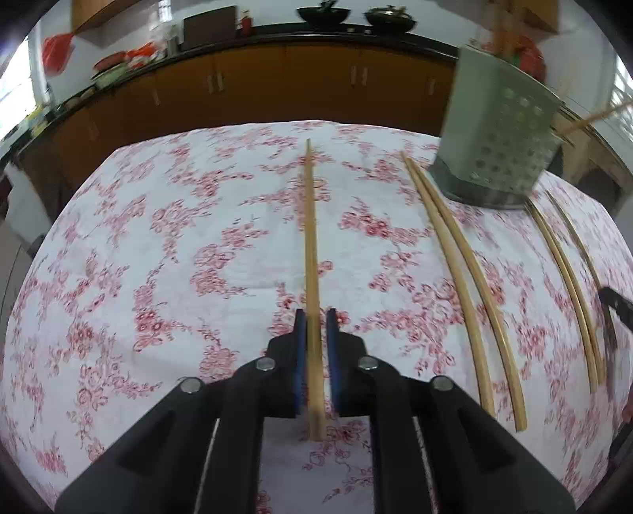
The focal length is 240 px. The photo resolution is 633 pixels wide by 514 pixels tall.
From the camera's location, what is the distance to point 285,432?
9.5 cm

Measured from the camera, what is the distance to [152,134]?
46.11 inches

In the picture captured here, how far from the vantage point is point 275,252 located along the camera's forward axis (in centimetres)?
16.0

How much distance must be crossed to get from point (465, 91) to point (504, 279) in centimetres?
16.2

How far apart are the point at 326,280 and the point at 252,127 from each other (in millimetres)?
254

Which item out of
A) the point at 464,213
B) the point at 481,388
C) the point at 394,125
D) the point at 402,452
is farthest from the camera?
the point at 394,125

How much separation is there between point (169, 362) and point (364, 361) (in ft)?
0.354

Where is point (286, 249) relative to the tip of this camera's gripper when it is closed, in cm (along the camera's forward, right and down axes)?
(3.2, -1.9, -4.1)

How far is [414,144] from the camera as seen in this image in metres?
0.269

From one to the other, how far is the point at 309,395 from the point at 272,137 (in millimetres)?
270

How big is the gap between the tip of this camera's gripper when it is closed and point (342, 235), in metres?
0.068

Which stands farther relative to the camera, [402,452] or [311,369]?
[311,369]

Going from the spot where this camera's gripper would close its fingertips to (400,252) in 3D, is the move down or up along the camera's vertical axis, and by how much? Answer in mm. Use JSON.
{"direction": "up", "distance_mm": 39}

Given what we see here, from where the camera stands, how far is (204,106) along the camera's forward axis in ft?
3.565

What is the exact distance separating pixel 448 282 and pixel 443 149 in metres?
0.142

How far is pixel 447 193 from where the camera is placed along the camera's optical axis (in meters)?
0.205

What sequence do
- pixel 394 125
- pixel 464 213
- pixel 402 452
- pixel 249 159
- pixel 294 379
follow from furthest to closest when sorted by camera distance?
pixel 394 125
pixel 249 159
pixel 464 213
pixel 294 379
pixel 402 452

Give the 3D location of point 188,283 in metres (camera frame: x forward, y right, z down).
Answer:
(0.143, -0.083, 0.017)

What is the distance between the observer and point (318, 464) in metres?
0.084

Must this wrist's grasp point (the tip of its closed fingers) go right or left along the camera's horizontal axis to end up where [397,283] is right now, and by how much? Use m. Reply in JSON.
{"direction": "right", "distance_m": 0.052}

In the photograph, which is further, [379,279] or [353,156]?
[353,156]

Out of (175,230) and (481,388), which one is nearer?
(481,388)

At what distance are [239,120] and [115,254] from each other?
133.2 cm

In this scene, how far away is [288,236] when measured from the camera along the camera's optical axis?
6.66 inches

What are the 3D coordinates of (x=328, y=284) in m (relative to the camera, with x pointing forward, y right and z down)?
(0.147, 0.008, 0.016)

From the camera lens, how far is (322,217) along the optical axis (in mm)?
181

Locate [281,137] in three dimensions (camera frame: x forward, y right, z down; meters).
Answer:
(0.265, -0.042, -0.145)
